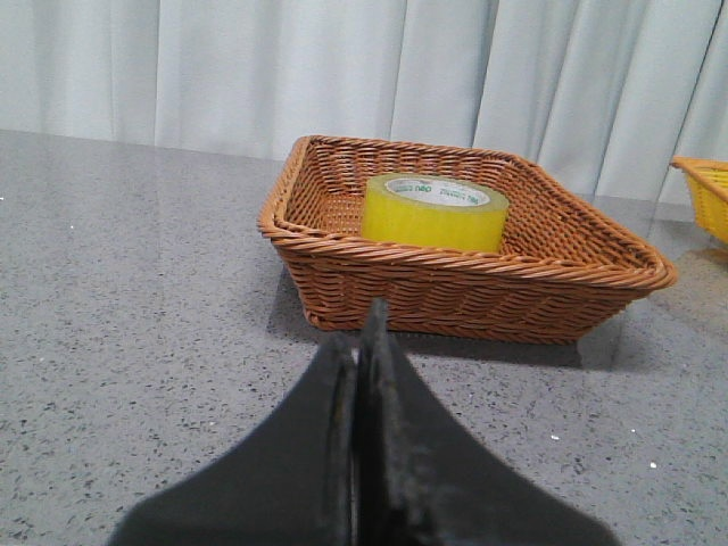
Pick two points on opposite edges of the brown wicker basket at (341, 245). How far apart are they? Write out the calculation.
Actual size ≈ 23.9 cm
Edges: (258, 227), (664, 258)
Size in the image = √((664 - 258)² + (258 - 227)²) = 407 px
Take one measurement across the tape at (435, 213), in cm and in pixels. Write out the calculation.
Actual size ≈ 10.5 cm
Edges: (365, 203), (505, 220)
Size in the image = √((505 - 365)² + (220 - 203)²) = 141 px
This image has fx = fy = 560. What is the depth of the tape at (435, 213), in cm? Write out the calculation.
Depth = focal length × actual size / size in the image = 560 × 10.5 / 141 = 41.7 cm
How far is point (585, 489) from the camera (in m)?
0.239
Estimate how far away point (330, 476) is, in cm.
6.8
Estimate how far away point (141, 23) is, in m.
0.703
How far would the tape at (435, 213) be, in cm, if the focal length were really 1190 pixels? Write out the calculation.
Depth = focal length × actual size / size in the image = 1190 × 10.5 / 141 = 88.6 cm
